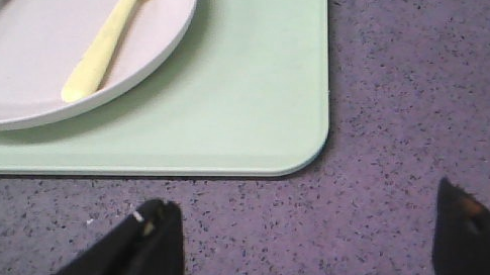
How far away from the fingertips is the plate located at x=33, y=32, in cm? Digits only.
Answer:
33.4
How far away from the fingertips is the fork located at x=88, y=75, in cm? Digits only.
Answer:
26.6
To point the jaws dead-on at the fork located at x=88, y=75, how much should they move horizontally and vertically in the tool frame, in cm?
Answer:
14.4 to the left, then 3.5 down
